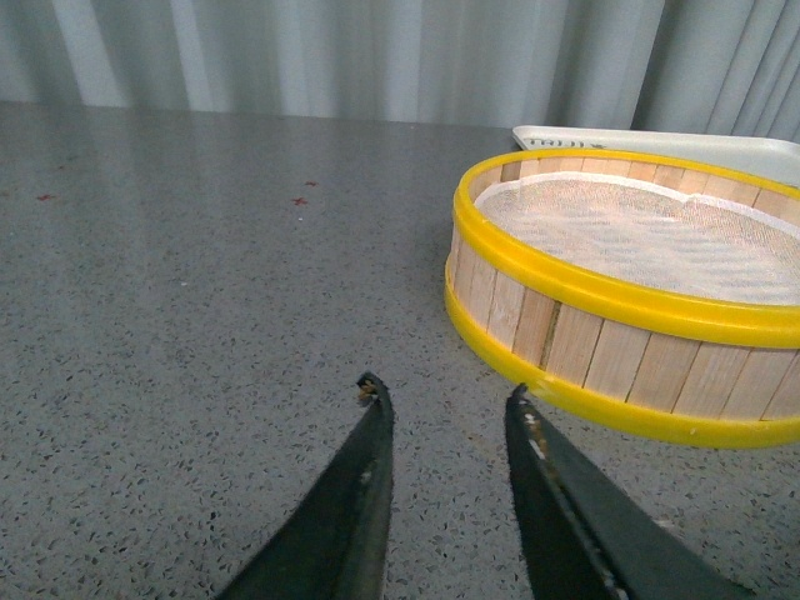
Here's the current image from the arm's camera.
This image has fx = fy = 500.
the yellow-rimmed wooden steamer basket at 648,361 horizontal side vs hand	Right
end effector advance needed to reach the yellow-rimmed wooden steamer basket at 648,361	8.0 cm
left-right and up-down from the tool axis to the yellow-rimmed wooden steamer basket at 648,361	8.8 cm to the right and 4.6 cm down
